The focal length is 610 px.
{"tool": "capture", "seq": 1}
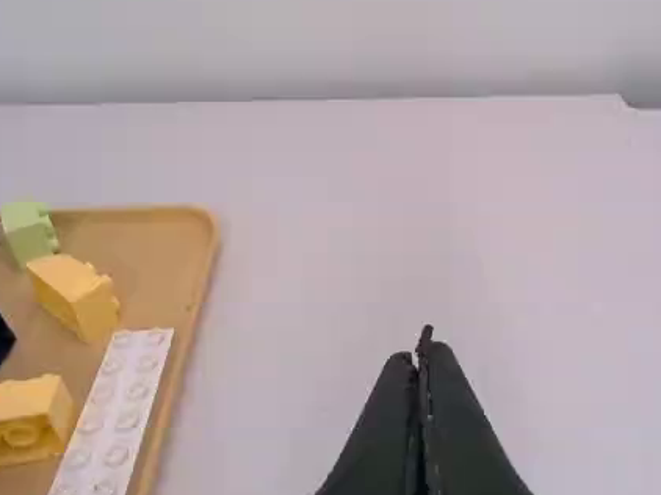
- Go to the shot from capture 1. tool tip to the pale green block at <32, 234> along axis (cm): 24
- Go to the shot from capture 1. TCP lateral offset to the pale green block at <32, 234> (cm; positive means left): 23
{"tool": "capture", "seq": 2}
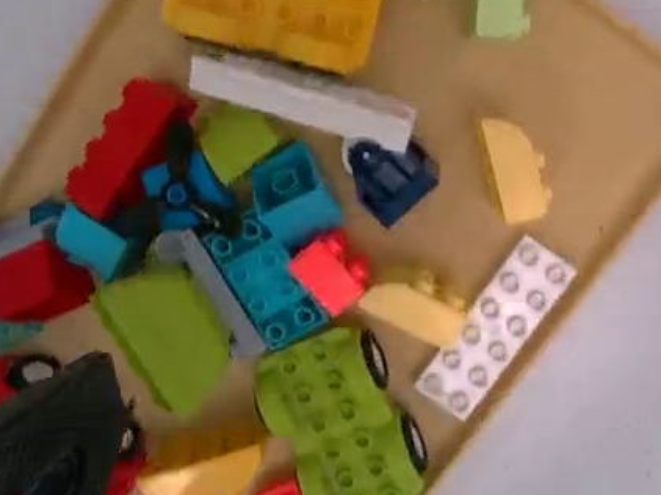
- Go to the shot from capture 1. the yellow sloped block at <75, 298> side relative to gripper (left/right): left
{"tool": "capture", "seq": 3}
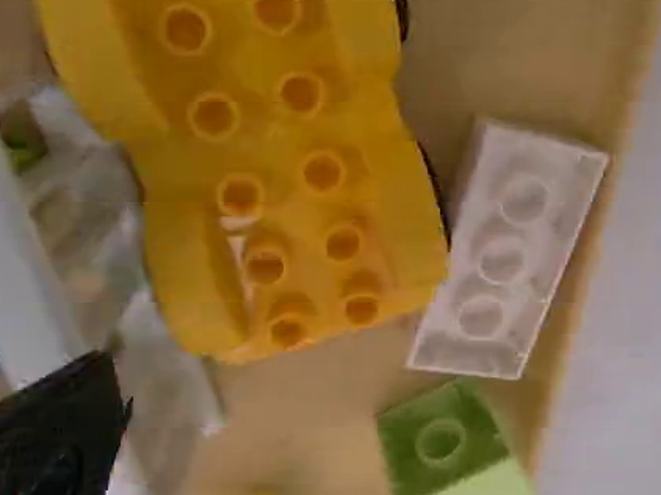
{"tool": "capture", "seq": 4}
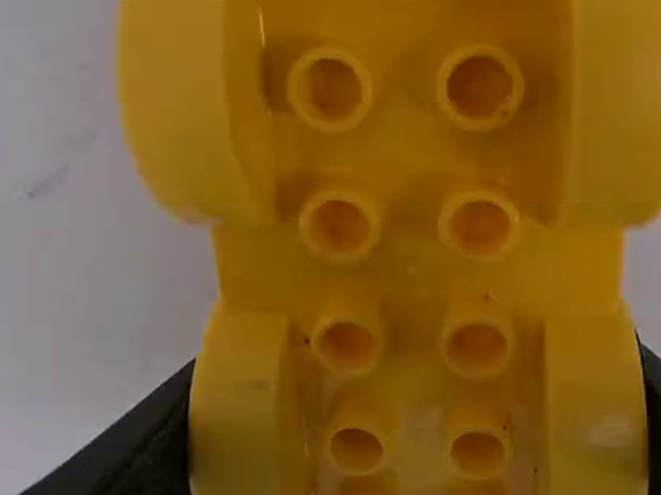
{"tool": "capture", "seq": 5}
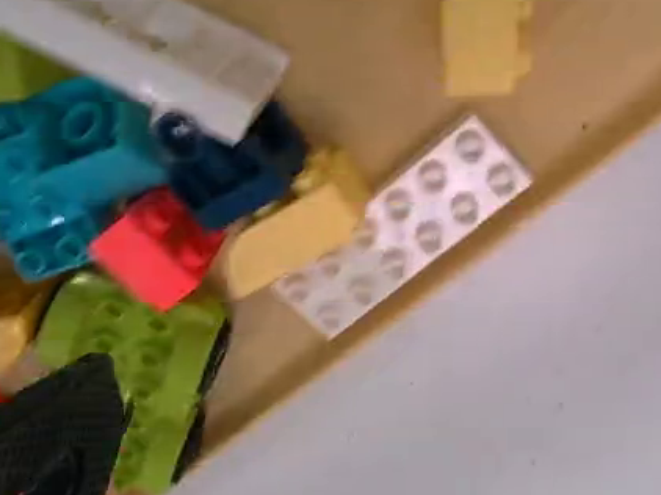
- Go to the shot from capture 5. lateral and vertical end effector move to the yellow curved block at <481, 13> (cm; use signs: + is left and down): -2, -3
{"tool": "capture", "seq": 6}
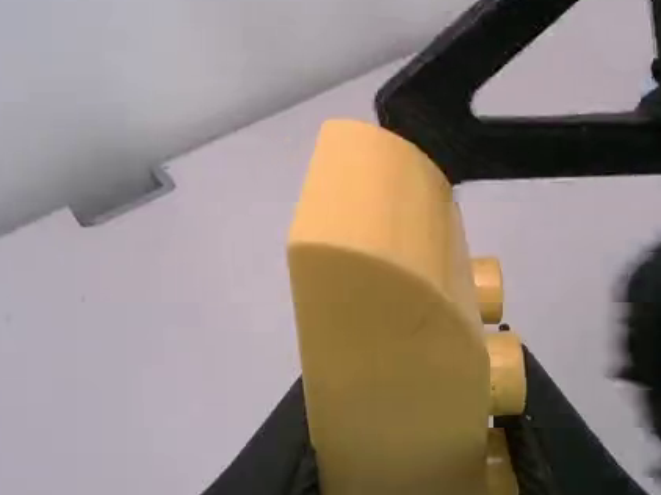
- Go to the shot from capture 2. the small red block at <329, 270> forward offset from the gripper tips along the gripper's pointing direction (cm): 16
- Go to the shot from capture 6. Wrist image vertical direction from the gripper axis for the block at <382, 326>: up
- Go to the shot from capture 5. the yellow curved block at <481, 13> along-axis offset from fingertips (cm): 10
